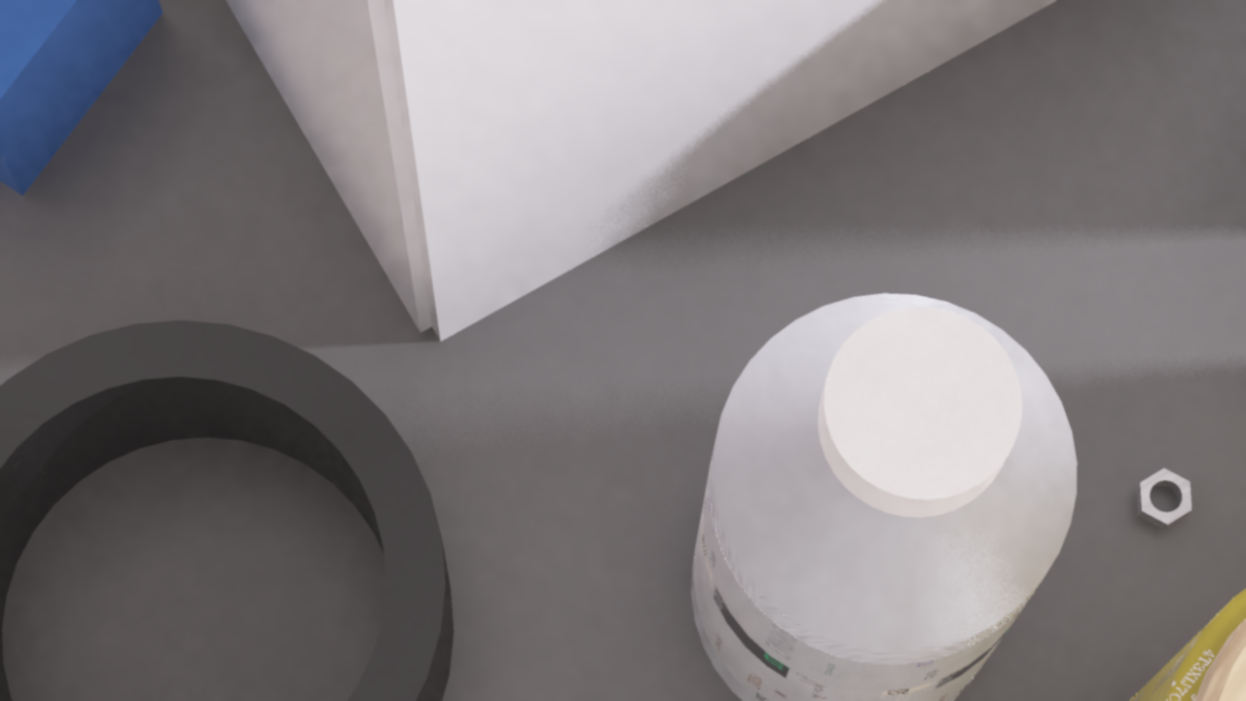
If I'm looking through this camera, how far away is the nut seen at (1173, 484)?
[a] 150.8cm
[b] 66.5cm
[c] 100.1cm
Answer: [b] 66.5cm
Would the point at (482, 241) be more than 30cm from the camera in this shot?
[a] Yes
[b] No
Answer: [a] Yes
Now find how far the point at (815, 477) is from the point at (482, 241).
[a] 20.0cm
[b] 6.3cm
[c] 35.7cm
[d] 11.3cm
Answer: [d] 11.3cm
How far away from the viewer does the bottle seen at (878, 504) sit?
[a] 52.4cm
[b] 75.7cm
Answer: [a] 52.4cm
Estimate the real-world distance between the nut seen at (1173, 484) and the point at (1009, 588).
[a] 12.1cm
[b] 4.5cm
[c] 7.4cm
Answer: [a] 12.1cm
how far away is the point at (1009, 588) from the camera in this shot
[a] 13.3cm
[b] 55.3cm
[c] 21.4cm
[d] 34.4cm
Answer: [b] 55.3cm
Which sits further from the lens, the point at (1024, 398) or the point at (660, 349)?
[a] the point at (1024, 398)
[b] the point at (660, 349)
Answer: [b] the point at (660, 349)
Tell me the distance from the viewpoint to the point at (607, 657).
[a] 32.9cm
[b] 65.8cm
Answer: [b] 65.8cm
